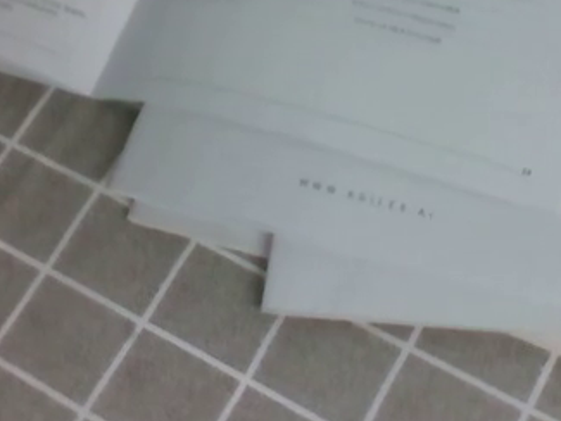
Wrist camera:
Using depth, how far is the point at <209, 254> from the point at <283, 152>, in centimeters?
That's roughly 5.1 centimeters.

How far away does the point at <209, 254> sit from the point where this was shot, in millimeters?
About 422 millimeters from the camera.

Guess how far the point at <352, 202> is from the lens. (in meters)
Roughly 0.403 meters.

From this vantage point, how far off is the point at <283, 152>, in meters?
It's about 0.414 meters away.

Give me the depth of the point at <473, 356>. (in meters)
Its depth is about 0.387 meters.

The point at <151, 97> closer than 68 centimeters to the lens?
Yes.

